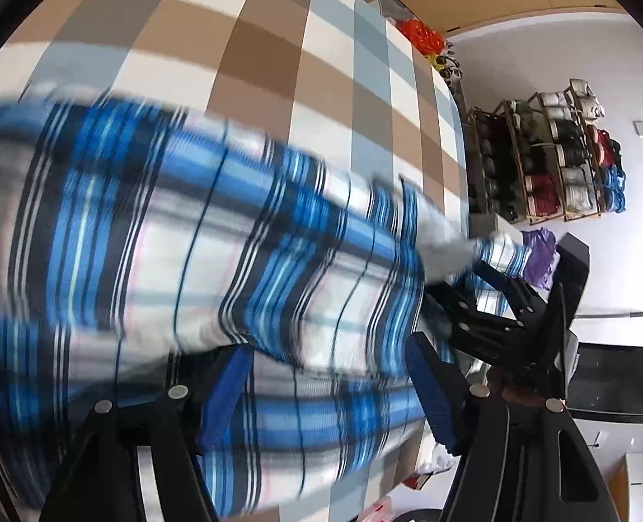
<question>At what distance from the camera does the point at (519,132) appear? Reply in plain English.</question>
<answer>Looking through the camera, the point at (519,132) is about 96.8 cm away.</answer>
